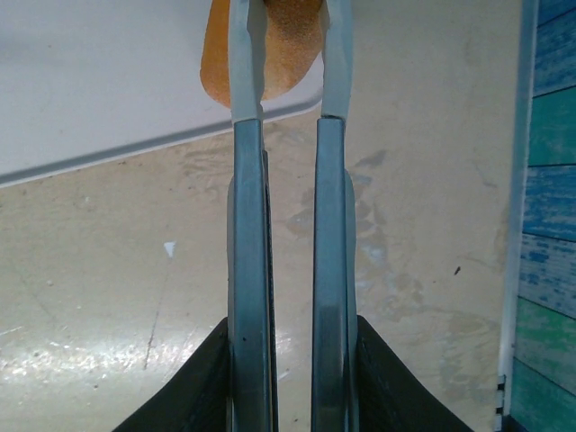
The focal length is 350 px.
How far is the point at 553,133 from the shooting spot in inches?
15.05

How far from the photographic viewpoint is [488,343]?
14.93 inches

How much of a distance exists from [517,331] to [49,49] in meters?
0.57

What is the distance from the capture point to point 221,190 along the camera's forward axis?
0.31m

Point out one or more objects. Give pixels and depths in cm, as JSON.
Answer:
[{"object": "tabletop", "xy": [432, 180], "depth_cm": 34.6}]

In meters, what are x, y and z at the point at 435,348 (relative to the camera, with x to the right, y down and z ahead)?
(0.154, 0.141, 0.367)

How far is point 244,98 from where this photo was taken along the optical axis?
0.09 metres

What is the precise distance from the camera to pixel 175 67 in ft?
0.94

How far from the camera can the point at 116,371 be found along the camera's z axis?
303 millimetres

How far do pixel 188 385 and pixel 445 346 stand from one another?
1.234 ft

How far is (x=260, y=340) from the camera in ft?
0.25

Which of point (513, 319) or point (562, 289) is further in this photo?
point (513, 319)

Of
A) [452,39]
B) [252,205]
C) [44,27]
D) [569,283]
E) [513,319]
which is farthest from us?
[513,319]

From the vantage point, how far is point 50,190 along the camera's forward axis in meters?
0.28

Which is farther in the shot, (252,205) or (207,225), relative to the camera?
(207,225)

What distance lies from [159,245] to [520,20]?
0.41 metres

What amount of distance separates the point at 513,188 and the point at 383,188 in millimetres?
149

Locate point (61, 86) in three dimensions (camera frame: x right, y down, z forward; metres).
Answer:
(-0.176, -0.099, 0.271)
